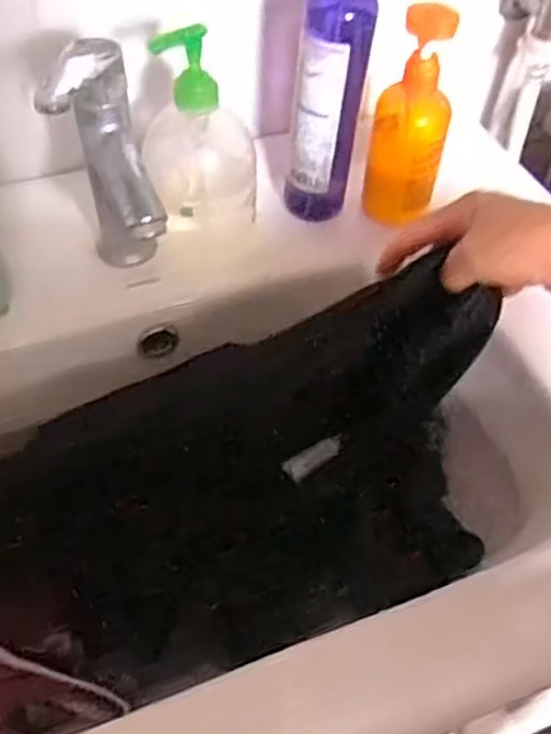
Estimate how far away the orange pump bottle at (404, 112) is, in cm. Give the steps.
Endpoints: (441, 2), (384, 225)
Actual span ≈ 16.8 cm
Span in the image = sqrt((441 - 384)^2 + (225 - 2)^2) = 230 px
Focal length ≈ 730 px
Depth = focal length * actual span / span in the image = 730 * 16.8 / 230 = 53.3 cm
